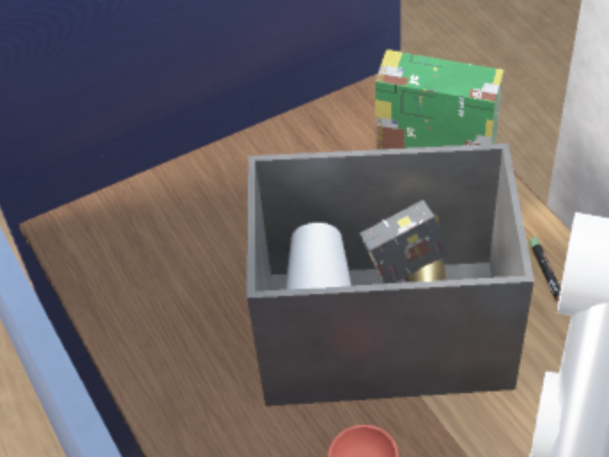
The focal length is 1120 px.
What's the depth to the box at [404, 243]? In feet, please.

4.0 feet

If I'm looking through this camera, how far away is the bowl at [363, 456]? In feet, please.

4.2 feet

Pixel [409, 94] — depth? In feet, please.

4.5 feet

